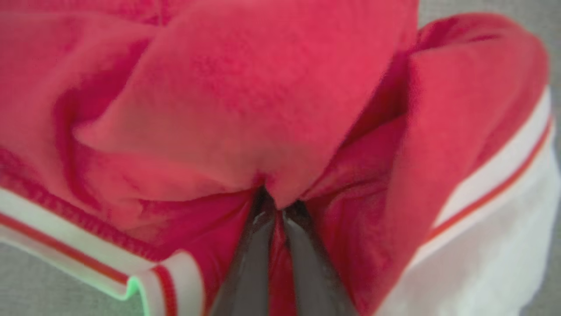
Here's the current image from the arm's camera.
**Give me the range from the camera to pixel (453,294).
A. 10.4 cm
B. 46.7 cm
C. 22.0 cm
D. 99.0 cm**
A

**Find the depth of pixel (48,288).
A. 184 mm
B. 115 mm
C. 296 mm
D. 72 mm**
B

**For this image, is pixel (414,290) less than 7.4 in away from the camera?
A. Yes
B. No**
A

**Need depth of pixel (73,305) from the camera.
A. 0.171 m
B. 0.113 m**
B

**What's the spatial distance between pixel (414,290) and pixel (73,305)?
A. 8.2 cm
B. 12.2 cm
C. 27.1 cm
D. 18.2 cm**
D

